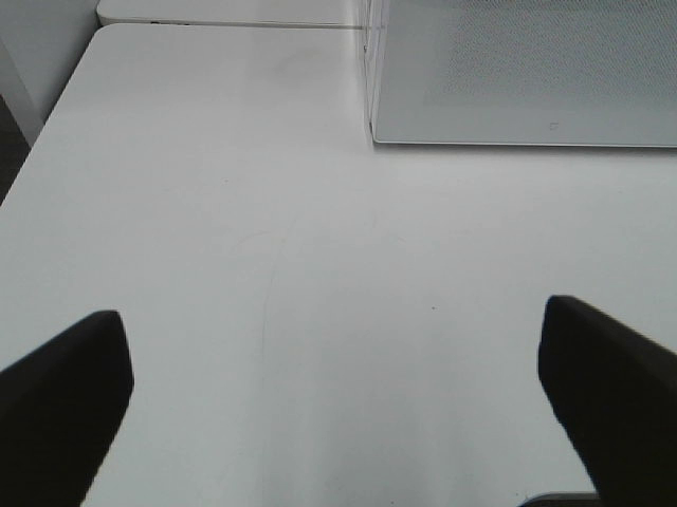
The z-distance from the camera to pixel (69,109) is 604 mm.
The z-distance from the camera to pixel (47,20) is 618 mm.
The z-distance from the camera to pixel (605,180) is 534 mm.
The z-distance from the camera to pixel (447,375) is 389 mm.
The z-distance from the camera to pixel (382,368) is 392 mm.
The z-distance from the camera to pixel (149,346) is 401 mm.
